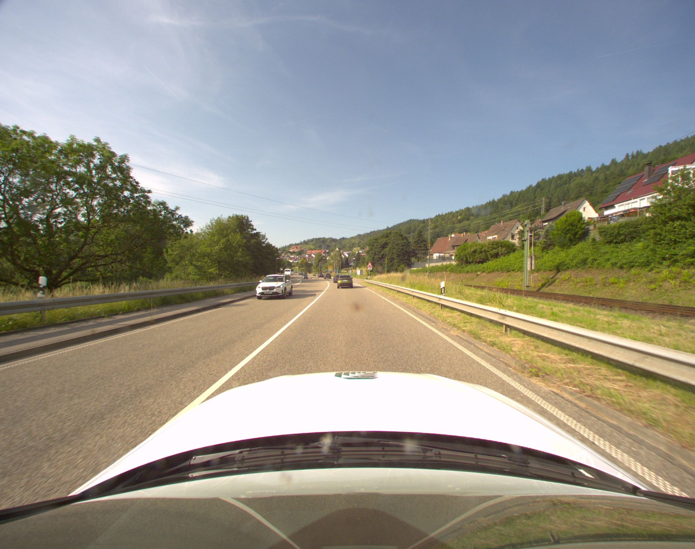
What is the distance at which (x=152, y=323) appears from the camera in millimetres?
8712

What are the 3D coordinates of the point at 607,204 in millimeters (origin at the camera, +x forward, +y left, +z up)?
(42109, -41297, 11023)

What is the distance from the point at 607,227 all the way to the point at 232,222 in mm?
51860

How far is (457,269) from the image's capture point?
59.1m

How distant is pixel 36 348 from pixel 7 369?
123 centimetres

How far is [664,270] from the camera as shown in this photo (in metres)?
18.8

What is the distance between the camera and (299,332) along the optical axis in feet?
22.9

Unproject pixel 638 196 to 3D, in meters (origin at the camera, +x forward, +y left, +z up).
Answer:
(37.19, -40.89, 10.73)

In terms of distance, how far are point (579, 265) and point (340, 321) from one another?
3117 centimetres

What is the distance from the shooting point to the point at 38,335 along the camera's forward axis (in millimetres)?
6303

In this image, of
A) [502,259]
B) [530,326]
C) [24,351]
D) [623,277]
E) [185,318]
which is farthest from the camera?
[502,259]

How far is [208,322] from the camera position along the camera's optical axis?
874cm

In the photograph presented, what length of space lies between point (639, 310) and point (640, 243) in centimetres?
1798

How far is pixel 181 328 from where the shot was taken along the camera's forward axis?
7806mm

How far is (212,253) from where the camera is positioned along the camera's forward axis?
28598 mm

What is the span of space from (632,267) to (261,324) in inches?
1180

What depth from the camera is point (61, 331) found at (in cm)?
678

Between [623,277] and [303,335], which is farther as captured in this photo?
[623,277]

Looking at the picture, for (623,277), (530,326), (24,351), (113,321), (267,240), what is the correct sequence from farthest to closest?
1. (267,240)
2. (623,277)
3. (113,321)
4. (24,351)
5. (530,326)

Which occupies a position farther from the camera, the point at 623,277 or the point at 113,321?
the point at 623,277

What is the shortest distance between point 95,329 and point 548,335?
10218mm

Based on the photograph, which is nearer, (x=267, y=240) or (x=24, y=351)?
(x=24, y=351)

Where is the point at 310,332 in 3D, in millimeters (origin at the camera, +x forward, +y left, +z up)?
(6905, 1119, -1551)
